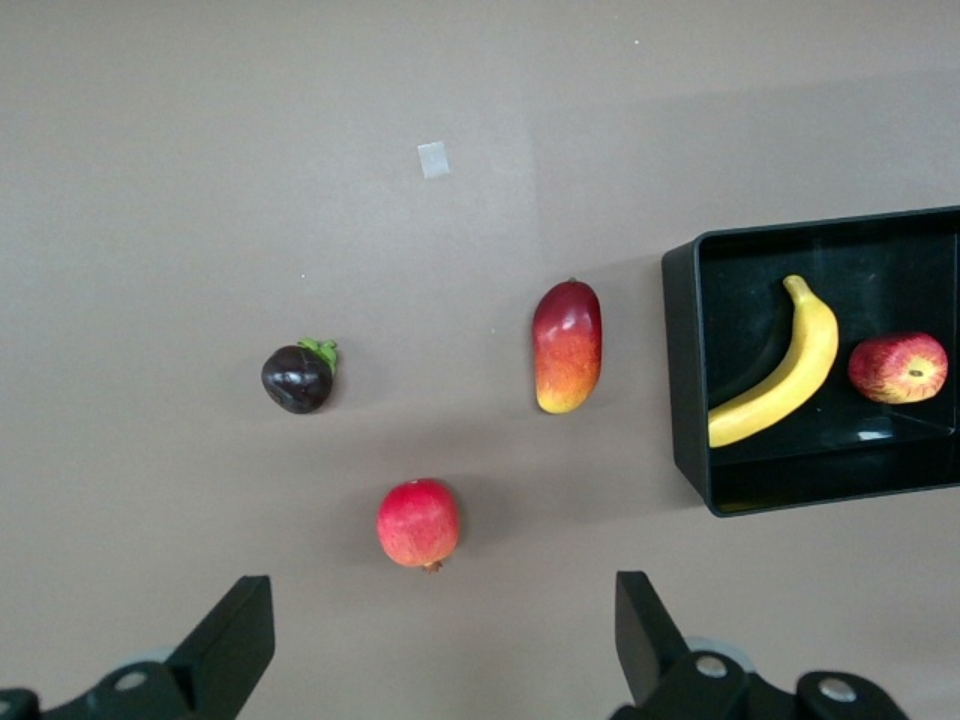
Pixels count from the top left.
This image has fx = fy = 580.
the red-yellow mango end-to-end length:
11.8 cm.
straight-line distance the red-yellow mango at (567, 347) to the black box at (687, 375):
10.9 cm.
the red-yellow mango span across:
6.1 cm.
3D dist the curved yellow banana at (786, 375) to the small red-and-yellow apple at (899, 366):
9.3 cm.
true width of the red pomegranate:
7.6 cm.
